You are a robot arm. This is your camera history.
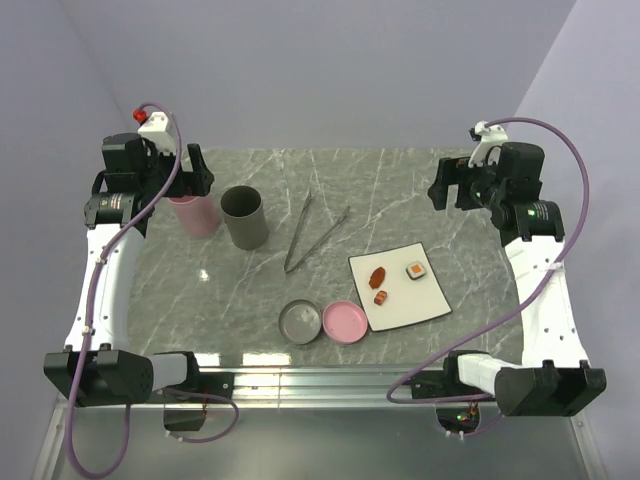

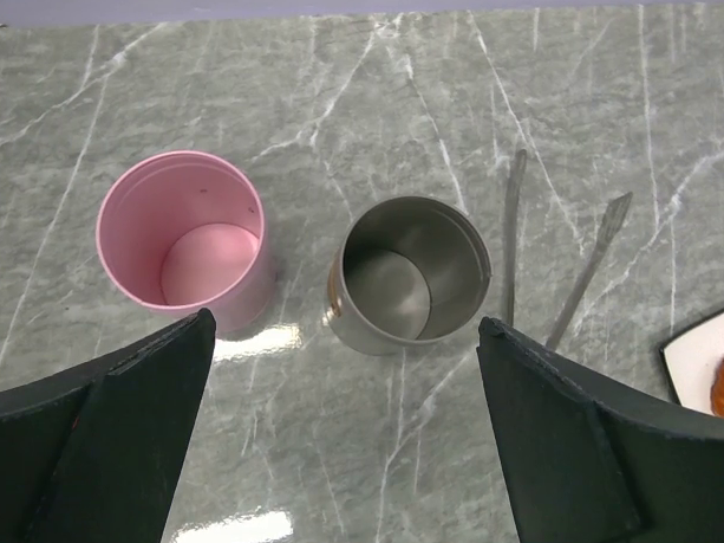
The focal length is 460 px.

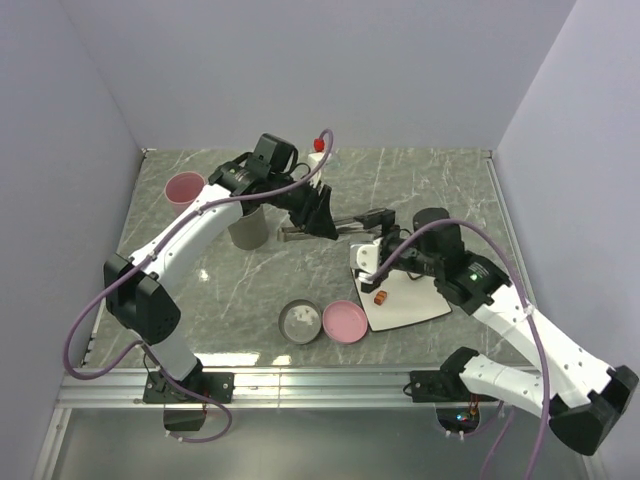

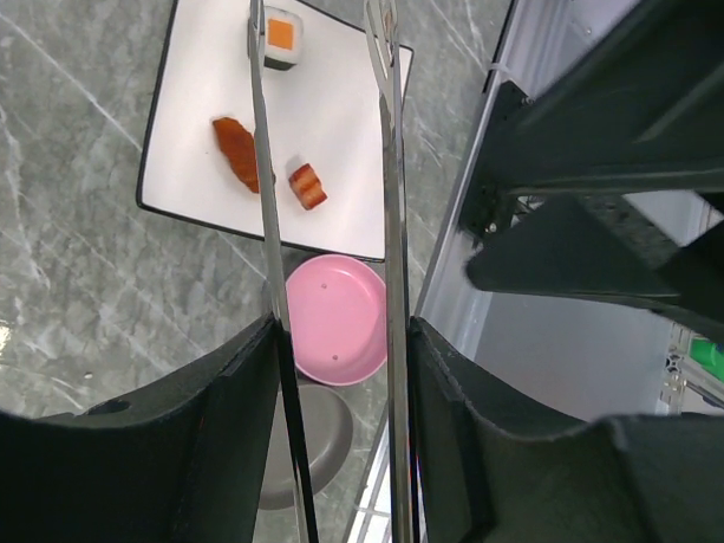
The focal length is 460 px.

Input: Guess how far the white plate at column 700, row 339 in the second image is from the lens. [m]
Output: 0.485 metres
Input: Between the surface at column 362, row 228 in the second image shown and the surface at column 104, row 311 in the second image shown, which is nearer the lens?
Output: the surface at column 362, row 228 in the second image shown
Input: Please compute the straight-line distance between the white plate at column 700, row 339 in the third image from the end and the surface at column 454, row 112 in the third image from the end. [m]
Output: 0.361 metres
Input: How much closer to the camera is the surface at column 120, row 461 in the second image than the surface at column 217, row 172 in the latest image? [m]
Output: 0.266 metres
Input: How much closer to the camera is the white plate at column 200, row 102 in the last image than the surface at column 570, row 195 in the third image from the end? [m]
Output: 0.163 metres
